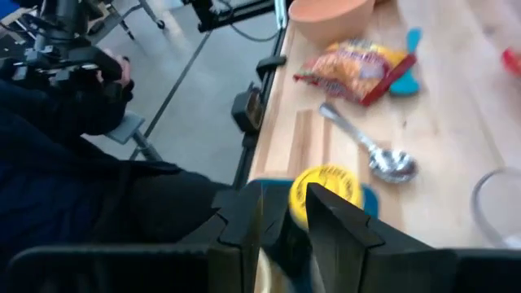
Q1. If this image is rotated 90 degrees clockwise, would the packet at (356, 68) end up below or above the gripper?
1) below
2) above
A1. 1

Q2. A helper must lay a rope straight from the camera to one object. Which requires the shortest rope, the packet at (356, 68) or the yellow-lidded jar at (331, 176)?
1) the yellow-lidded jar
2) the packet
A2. 1

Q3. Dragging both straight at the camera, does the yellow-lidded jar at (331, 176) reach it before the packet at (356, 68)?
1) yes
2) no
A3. 1

